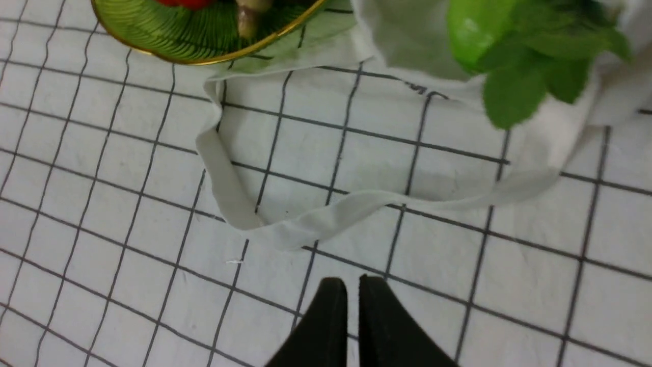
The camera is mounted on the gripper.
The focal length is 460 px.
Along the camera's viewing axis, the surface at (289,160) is 30.7 cm out.
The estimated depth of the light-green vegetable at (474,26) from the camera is 22.4 cm.
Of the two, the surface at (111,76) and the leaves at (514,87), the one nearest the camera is the leaves at (514,87).
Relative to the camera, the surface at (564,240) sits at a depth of 24.5 cm.
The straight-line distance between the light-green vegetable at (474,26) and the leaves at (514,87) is 4.4 cm.
